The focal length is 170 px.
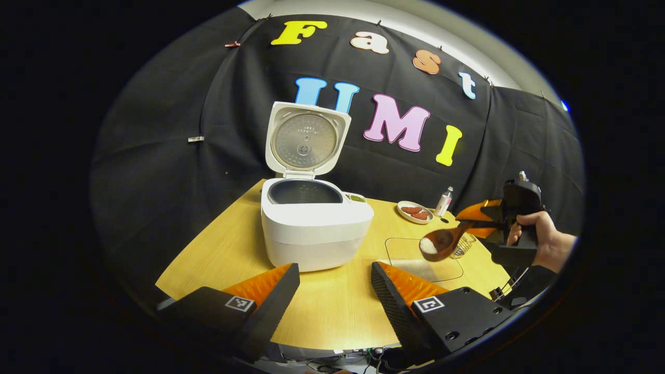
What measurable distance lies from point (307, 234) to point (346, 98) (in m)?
0.771

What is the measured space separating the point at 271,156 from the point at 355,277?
1.447 ft

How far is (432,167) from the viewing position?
889mm

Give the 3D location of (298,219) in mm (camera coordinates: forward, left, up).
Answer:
(269, 56, -55)

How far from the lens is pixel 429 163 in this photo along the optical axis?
0.879 m

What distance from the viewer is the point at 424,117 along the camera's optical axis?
2.463 ft

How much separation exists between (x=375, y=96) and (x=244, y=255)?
94.0cm

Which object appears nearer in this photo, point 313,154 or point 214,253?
point 214,253

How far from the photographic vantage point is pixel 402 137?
81.2 cm

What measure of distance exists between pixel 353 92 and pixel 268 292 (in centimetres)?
91.1

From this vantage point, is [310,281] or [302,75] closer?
[310,281]

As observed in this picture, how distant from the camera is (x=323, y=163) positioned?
540 millimetres

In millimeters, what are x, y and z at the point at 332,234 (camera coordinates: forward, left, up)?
(296, 0, -91)

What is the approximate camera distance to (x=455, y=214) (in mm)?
1012

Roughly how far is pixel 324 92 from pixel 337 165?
1.481 feet

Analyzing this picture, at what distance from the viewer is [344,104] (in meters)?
0.738

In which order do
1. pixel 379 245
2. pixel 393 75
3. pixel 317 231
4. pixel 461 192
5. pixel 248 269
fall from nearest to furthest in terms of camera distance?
pixel 317 231
pixel 248 269
pixel 379 245
pixel 393 75
pixel 461 192

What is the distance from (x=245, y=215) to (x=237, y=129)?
0.567 m

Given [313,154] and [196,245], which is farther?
[313,154]

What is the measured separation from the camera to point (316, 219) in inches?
11.09

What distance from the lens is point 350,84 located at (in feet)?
2.255

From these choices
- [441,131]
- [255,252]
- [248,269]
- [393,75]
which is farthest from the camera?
[441,131]

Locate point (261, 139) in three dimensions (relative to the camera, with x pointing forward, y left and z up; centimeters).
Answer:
(79.0, 37.7, 30.7)
